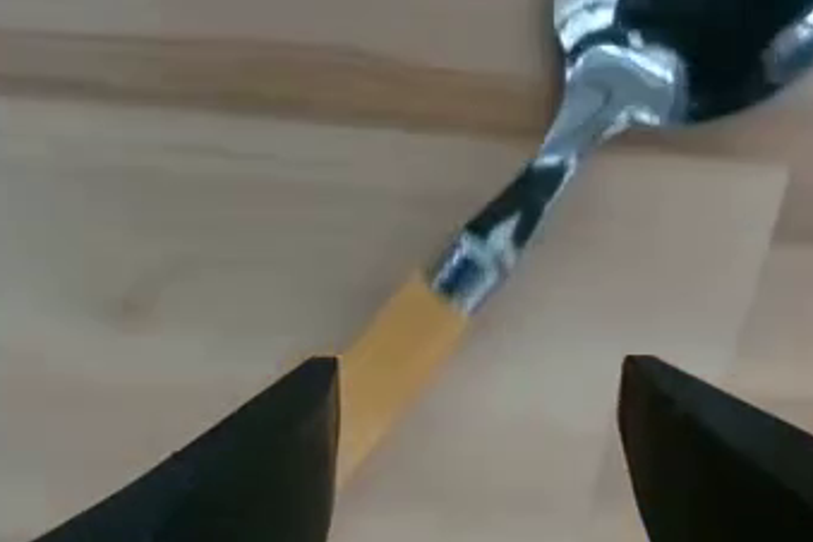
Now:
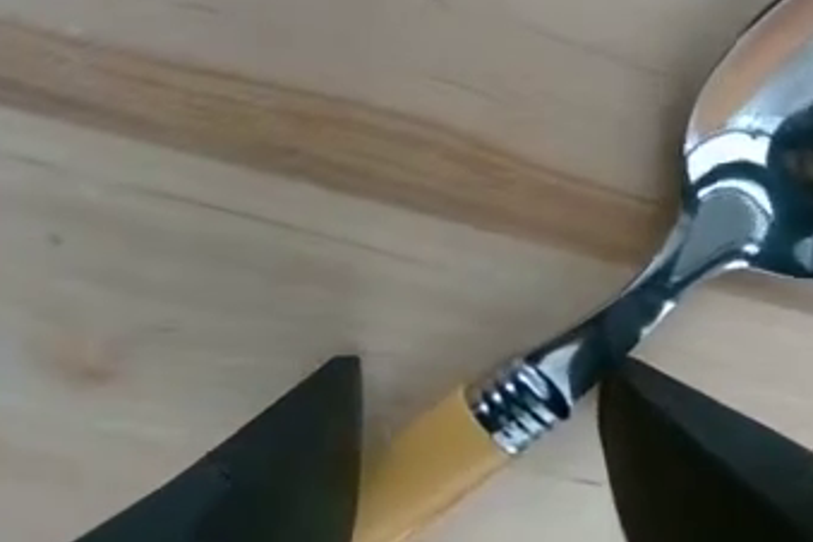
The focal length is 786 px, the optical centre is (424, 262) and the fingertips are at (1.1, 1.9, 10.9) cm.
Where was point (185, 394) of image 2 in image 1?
[208, 318]
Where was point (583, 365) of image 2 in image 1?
[518, 226]
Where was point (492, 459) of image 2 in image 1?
[454, 326]
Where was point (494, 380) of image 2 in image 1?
[444, 254]
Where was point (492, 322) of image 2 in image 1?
[434, 206]
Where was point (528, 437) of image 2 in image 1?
[481, 296]
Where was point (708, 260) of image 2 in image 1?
[597, 125]
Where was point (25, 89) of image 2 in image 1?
[43, 83]
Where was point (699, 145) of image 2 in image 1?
[564, 27]
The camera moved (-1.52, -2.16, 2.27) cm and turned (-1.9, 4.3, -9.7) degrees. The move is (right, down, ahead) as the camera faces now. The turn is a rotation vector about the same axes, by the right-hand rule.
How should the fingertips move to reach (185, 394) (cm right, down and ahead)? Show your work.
Same point in image 1: (208, 318)
Lens distortion: small
With the camera's turn undone = (208, 318) rotated by (1.9, -4.3, 9.7) degrees = (139, 250)
Shift in y = 250 - 394 = -144 px
Pixels from centre = 250 - 262 = -12 px
Depth = (focal length · move down - pixels from centre · move ahead) / shift = (786 · (-2.16) - (-12) · 2.27) / (-144) = (-1697.76 - (-27.24)) / (-144) = -1670.52 / (-144) = 11.6 cm
Right of the camera = (x - centre x) · depth / focal length = (185 - 424) · 11.6 / 786 = -3.5 cm
Down from the camera = (y - centre y) · depth / focal length = (394 - 262) · 11.6 / 786 = 1.9 cm
Offset = (right, down, depth) - fingertips = (-3.5, 1.9, 11.6) - (1.1, 1.9, 10.9) = (-4.6, 0.0, 0.7) cm
Between the fingers? maybe
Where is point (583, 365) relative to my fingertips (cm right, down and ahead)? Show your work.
Same point in image 1: (518, 226)
Lens distortion: small
With the camera's turn undone = (518, 226) rotated by (1.9, -4.3, 9.7) degrees = (466, 212)
Shift in y = 212 - 365 = -153 px
Pixels from centre = 212 - 262 = -50 px
Depth = (focal length · move down - pixels from centre · move ahead) / shift = (786 · (-2.16) - (-50) · 2.27) / (-153) = (-1697.76 - (-113.5)) / (-153) = -1584.26 / (-153) = 10.4 cm
Right of the camera = (x - centre x) · depth / focal length = (583 - 424) · 10.4 / 786 = 2.1 cm
Down from the camera = (y - centre y) · depth / focal length = (365 - 262) · 10.4 / 786 = 1.4 cm
Offset = (right, down, depth) - fingertips = (2.1, 1.4, 10.4) - (1.1, 1.9, 10.9) = (1.0, -0.5, -0.5) cm
Between the fingers? yes
